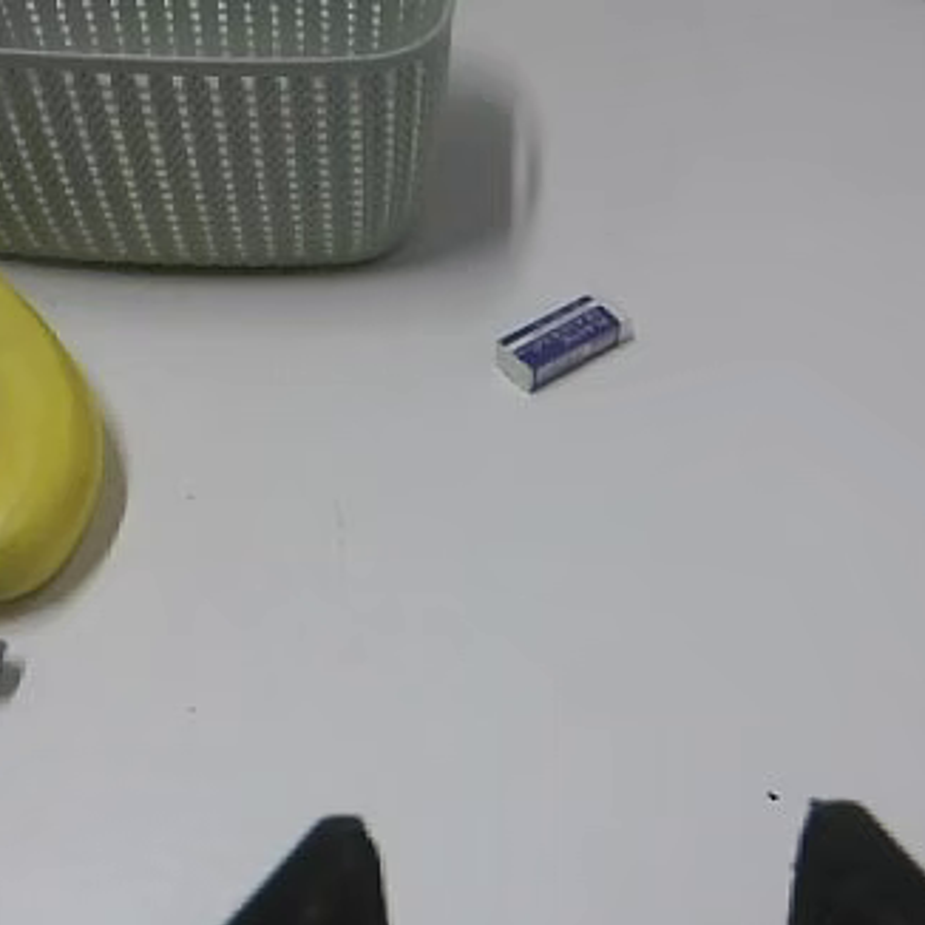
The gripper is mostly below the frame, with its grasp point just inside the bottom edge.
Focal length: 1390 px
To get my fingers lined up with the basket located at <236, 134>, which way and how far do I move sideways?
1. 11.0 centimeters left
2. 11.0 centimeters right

1.

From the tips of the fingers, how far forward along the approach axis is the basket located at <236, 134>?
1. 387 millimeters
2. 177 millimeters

1.

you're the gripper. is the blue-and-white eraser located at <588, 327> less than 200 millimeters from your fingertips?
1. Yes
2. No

2.

